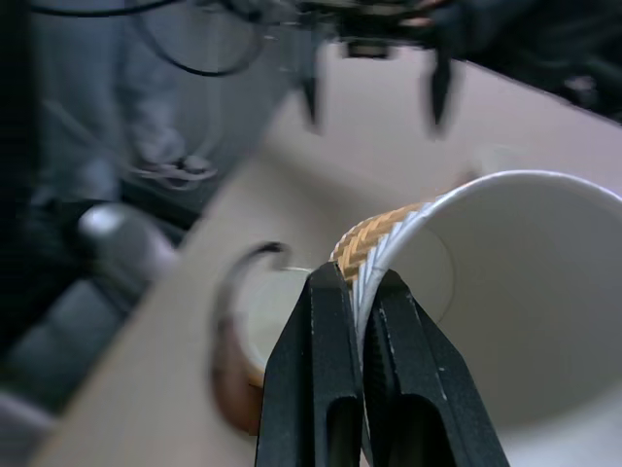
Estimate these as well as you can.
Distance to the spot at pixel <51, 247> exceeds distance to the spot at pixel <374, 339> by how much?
0.368 m
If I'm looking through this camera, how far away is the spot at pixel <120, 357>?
0.286 m
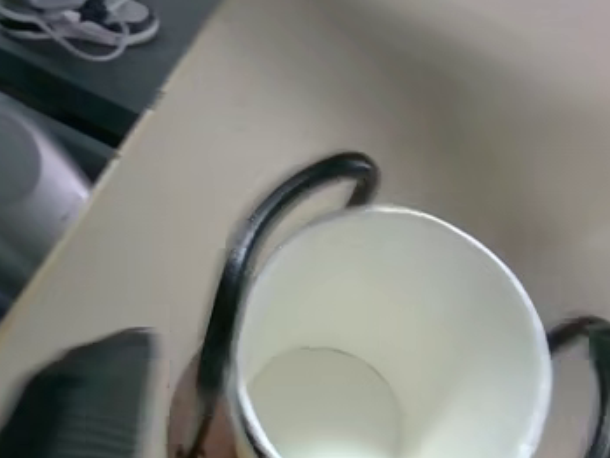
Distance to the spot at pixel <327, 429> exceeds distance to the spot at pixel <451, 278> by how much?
0.057 m
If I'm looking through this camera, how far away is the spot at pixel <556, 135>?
0.331 m
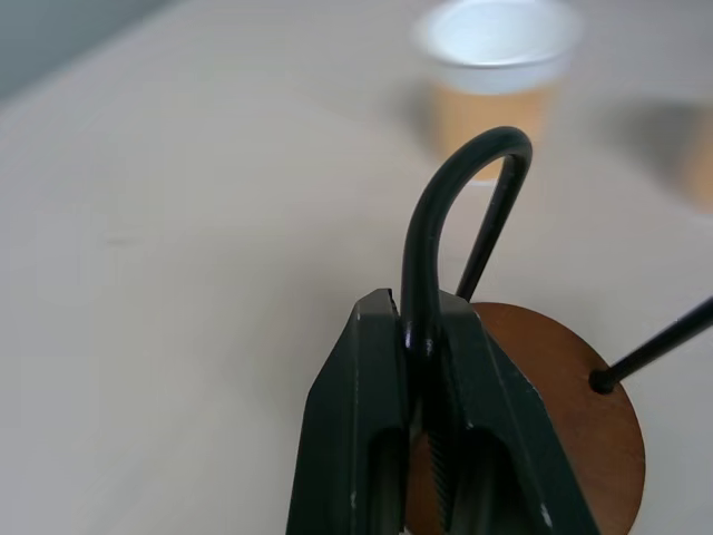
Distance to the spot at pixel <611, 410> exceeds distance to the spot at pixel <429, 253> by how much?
0.040 m
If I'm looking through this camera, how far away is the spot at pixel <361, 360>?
0.067 m
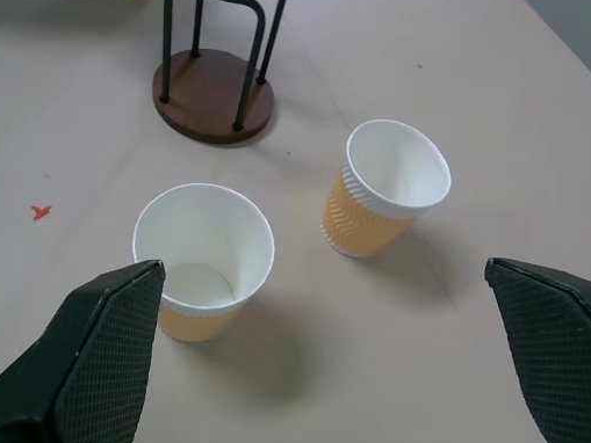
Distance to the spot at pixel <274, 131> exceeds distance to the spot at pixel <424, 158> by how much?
0.070 m
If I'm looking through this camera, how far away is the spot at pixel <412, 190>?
0.335 m
